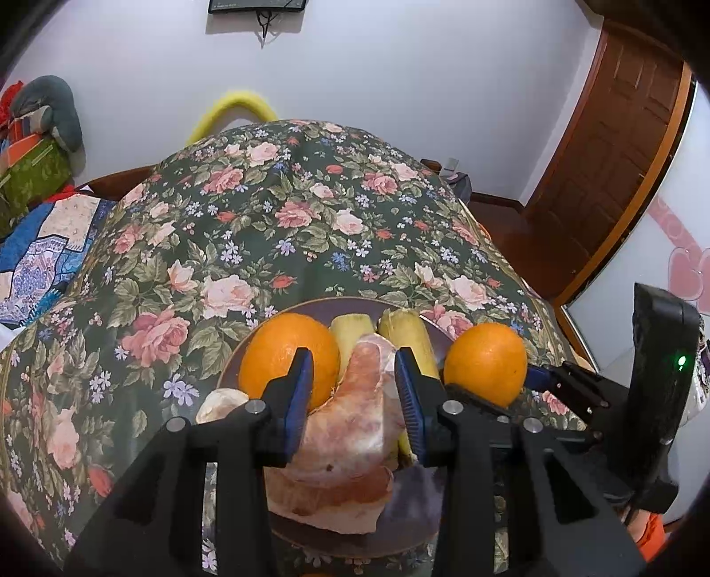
is the dark floral cloth near [288, 222] more distant from the lens than the peeled pinkish pomelo segment near [355, 426]
Format: JSON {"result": true}
what depth is the dark round plate near [319, 304] at
Answer in cm. A rough figure will do. Format: JSON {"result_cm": 21}
Between the point at [347, 58] and the point at [381, 402], which is nearer the lens? Format: JSON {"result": "point at [381, 402]"}
80 cm: is the point at [196, 156] farther than that from the camera? Format: JSON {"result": false}
The point at [419, 511] — depth (cm)? A rough figure will do. Format: JSON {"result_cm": 13}
Along the viewing direction, how far away is the point at [427, 340] (cm)? A rough figure will do. Format: JSON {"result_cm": 18}
